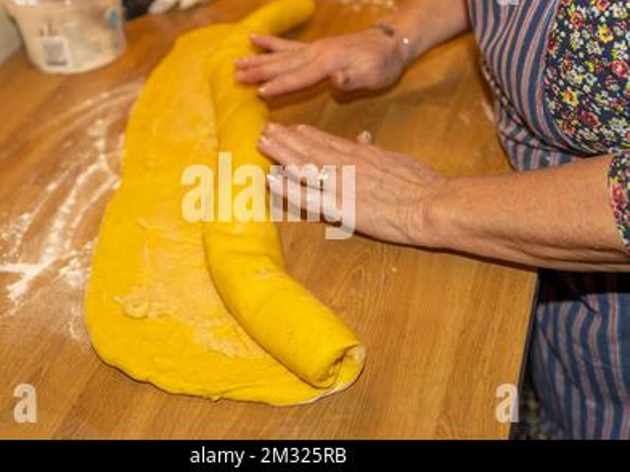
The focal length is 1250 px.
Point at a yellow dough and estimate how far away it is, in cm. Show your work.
Position in the image: (208, 267)
Endpoints: (185, 36), (227, 395)
Size in pixels = sqrt((227 - 185)^2 + (395 - 36)^2) = 361 px
True size: about 41.0 cm
Depth = focal length * true size / size in pixels = 1250 * 41.0 / 361 = 142.0 cm
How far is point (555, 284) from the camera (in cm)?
160.7
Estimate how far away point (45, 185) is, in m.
1.589
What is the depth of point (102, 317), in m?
1.387
